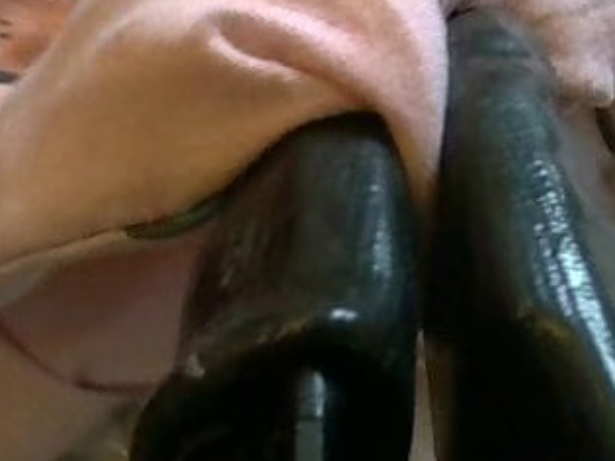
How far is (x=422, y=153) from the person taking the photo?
6.4 centimetres

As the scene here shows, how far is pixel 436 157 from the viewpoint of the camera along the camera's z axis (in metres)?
0.064

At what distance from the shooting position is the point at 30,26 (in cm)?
42.7

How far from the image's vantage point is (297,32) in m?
0.065

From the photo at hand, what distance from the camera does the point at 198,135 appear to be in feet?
0.225

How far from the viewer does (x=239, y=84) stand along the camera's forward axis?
66 millimetres

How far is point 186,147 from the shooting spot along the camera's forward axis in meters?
0.070

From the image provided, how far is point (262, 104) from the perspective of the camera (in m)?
0.065
